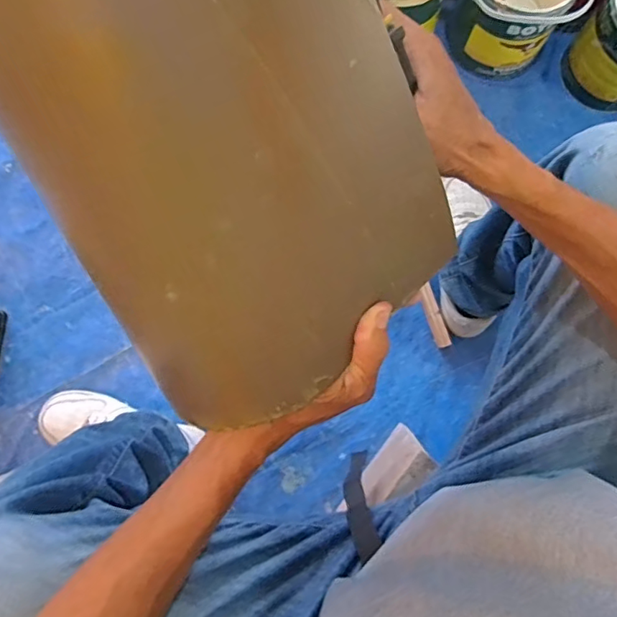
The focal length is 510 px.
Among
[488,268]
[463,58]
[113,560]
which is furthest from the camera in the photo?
[463,58]

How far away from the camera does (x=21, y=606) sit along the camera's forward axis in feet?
1.236

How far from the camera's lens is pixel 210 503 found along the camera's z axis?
0.357 meters

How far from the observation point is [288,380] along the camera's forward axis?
0.338 meters

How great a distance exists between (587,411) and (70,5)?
463mm

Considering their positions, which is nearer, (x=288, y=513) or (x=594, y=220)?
(x=594, y=220)

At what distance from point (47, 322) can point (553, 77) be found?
99.4 centimetres

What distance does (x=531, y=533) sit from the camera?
0.318 meters

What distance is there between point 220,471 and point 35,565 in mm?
142

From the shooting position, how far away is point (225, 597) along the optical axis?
446 mm

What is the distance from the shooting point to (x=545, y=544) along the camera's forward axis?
30.8 centimetres

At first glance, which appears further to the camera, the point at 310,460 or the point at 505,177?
the point at 310,460

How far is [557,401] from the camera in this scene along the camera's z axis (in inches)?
17.78

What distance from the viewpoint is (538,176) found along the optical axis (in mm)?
309

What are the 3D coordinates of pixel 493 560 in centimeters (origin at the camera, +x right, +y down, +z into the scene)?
(11.8, 15.5, 34.4)

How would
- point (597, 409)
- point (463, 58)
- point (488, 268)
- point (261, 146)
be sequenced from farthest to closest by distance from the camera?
1. point (463, 58)
2. point (488, 268)
3. point (597, 409)
4. point (261, 146)

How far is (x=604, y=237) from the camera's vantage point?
0.320 m

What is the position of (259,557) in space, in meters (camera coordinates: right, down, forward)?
(-0.039, 0.207, 0.481)

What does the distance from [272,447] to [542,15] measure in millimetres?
697

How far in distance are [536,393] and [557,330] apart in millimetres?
67

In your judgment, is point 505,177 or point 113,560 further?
point 113,560

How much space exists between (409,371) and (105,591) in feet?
1.993

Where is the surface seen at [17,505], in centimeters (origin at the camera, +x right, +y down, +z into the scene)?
(-22.4, 14.8, 44.5)
